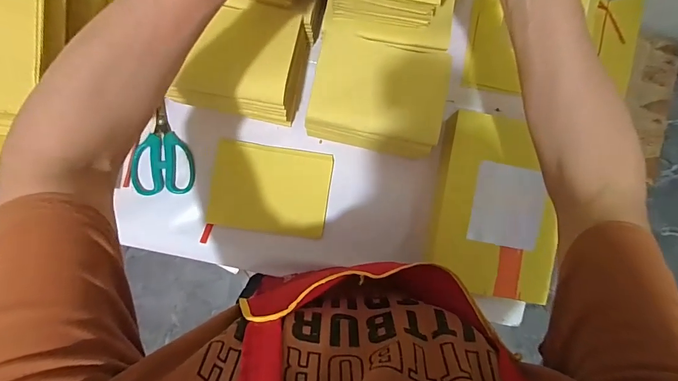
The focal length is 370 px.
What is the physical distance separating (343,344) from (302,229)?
0.271 meters

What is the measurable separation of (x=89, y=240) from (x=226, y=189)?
0.303m

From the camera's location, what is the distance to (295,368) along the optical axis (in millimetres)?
232

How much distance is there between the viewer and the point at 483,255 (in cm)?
48.3

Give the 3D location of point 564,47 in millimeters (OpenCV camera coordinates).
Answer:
(174, -110, 285)

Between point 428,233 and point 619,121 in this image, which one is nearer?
point 619,121

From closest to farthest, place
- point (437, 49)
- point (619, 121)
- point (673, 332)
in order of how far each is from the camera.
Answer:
1. point (673, 332)
2. point (619, 121)
3. point (437, 49)

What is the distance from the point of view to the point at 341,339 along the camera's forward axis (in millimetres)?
261

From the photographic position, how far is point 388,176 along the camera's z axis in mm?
507

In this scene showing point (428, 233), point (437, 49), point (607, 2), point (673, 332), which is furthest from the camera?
point (607, 2)

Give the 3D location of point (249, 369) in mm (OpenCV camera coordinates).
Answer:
(-55, 110, 225)

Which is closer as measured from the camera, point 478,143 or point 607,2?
point 478,143

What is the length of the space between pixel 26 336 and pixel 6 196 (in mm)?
90

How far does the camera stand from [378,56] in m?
0.456

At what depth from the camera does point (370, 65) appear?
45.6 centimetres

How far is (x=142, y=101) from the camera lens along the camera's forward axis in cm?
25.5

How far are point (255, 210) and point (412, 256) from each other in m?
0.226

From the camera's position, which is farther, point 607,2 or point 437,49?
point 607,2

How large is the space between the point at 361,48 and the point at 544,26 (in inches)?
8.73

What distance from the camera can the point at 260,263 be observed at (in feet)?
1.702

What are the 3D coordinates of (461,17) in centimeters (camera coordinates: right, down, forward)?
(18.4, -26.0, 55.4)

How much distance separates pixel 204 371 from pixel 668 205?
1957 millimetres

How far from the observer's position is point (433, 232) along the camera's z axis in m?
0.499
